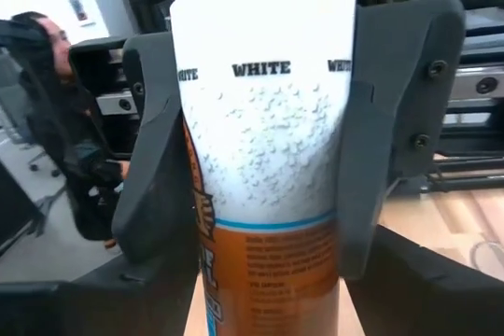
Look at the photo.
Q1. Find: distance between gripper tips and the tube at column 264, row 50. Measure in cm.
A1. The tube at column 264, row 50 is 6 centimetres away.

